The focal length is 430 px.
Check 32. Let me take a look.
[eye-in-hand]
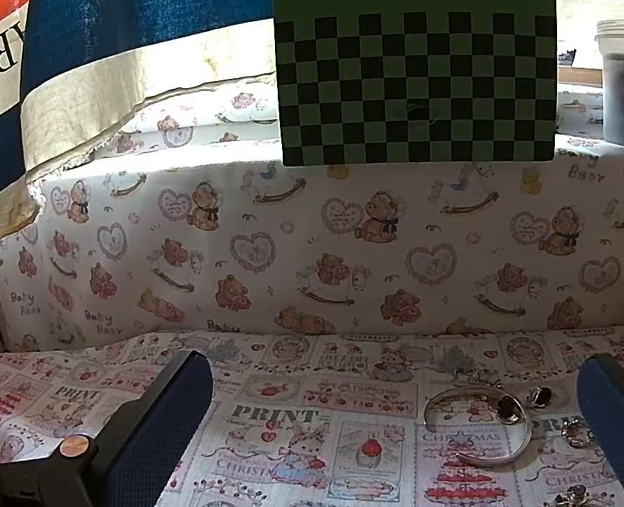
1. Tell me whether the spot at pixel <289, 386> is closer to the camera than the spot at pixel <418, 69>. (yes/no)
no
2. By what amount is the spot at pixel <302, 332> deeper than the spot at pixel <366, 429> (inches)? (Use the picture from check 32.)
about 4 inches
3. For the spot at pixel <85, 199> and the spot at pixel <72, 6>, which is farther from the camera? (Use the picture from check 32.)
the spot at pixel <85, 199>
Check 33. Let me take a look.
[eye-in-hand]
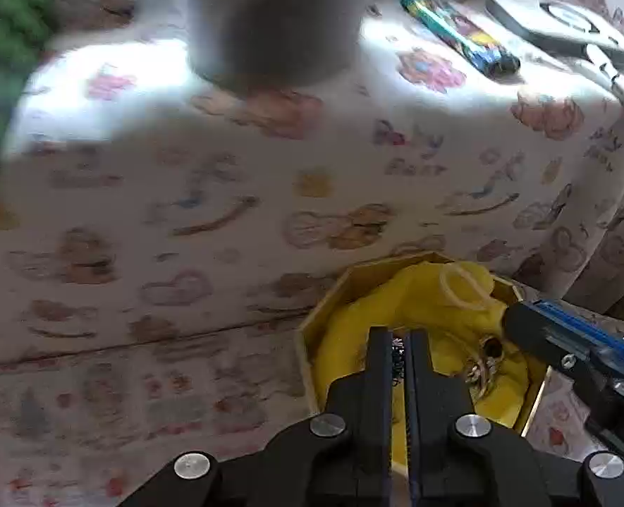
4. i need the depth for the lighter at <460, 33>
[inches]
about 7 inches
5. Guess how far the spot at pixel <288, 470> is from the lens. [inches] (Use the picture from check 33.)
about 3 inches
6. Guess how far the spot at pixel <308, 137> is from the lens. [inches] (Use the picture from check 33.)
about 6 inches
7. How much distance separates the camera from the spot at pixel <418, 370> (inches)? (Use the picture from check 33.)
about 4 inches
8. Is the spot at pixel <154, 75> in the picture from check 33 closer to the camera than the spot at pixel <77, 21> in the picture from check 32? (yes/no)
yes
